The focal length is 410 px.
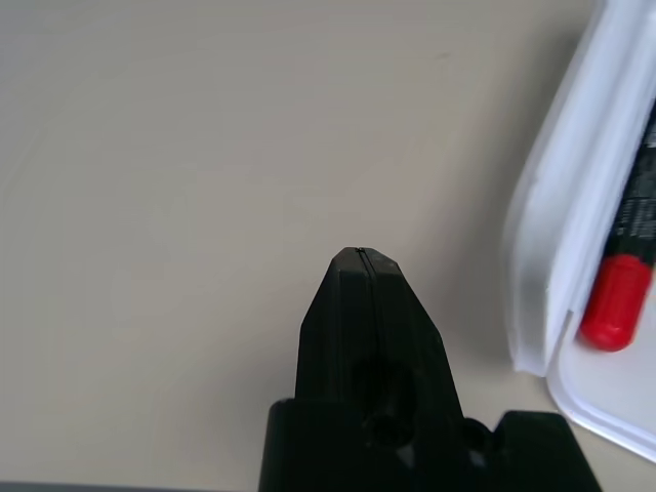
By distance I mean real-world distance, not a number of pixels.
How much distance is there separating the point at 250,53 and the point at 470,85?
0.140 m

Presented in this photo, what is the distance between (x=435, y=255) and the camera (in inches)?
6.55

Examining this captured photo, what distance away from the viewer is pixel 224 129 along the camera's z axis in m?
0.230

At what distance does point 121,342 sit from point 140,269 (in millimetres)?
36

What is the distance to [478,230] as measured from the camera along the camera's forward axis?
16.7 cm

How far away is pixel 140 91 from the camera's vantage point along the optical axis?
270 mm

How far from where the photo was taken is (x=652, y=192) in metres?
0.147

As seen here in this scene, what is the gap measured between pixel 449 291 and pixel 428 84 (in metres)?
0.115

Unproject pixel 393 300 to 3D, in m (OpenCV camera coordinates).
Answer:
(0.015, 0.012, 0.089)

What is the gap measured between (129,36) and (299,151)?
0.670 ft

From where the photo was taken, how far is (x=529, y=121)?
188mm

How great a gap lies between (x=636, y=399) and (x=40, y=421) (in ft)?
0.744

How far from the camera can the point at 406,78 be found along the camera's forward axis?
8.50 inches

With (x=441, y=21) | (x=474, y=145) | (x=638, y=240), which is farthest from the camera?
(x=441, y=21)

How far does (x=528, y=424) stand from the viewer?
61 millimetres

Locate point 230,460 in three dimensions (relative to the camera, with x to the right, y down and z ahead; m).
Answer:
(-0.035, 0.078, 0.147)

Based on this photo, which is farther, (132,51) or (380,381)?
(132,51)

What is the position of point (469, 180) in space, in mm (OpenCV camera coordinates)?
(63, -29, 178)

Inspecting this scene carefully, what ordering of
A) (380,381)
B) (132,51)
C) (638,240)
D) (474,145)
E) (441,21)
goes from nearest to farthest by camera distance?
1. (380,381)
2. (638,240)
3. (474,145)
4. (441,21)
5. (132,51)

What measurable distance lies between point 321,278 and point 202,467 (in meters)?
0.085

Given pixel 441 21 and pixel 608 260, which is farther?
pixel 441 21

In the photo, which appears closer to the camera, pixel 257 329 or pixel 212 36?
pixel 257 329

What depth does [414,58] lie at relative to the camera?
0.222 metres
